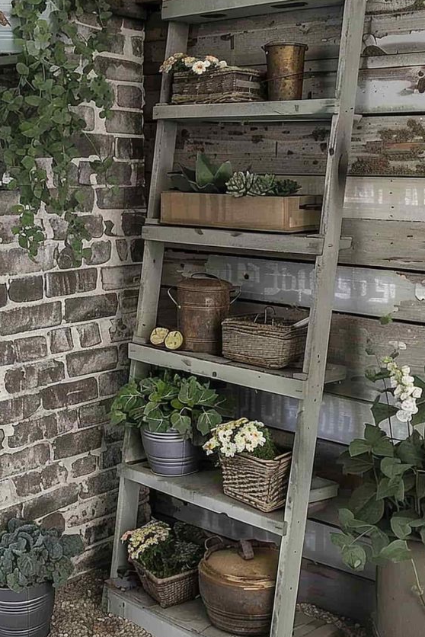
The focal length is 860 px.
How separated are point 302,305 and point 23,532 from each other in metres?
1.10

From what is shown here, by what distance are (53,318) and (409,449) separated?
3.96 feet

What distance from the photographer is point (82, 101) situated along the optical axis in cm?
257

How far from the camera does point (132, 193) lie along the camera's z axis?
301 cm

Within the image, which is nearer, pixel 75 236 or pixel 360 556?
pixel 360 556

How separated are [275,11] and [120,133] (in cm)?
68

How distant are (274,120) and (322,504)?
3.81ft

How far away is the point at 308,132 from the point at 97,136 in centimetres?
72

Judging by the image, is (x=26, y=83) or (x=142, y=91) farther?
(x=142, y=91)

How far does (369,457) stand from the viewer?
2.39 m

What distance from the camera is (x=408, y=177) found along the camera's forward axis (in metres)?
2.40

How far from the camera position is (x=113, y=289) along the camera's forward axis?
2979 millimetres

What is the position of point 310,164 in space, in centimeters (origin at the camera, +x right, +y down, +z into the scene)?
(30, -47, 260)

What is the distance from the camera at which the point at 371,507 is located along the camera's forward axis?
88.8 inches

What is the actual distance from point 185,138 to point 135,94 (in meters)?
0.25

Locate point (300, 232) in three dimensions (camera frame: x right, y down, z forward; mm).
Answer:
(249, -245, 2435)

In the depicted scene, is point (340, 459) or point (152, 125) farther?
point (152, 125)

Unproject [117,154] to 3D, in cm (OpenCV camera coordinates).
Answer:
(-32, -56, 294)

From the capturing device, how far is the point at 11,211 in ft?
8.57

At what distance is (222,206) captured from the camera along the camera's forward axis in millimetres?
2498

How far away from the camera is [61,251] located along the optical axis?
278 cm
